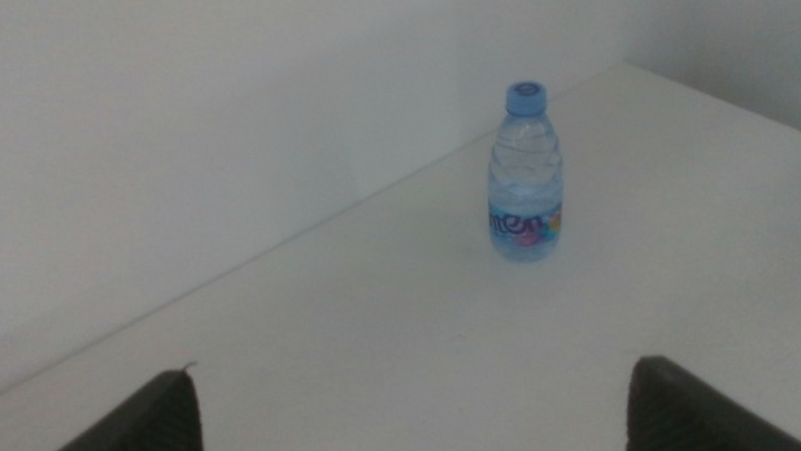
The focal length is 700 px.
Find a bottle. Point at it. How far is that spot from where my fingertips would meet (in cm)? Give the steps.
Where the fingertips would meet: pixel (420, 408), depth: about 11.9 cm
Bottle: pixel (527, 174), depth: about 56.9 cm
Forward = object depth - fingertip depth = 56.9 - 11.9 = 45.0 cm
Right of the fingertips: about 10.1 cm
Down from the fingertips: about -8.2 cm
Total distance = sqrt(forward^2 + right^2 + down^2) = sqrt(45.0^2 + 10.1^2 + (-8.2)^2) = 46.8 cm
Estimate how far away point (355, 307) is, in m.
0.635
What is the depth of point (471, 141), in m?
0.810
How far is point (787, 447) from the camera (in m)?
0.085
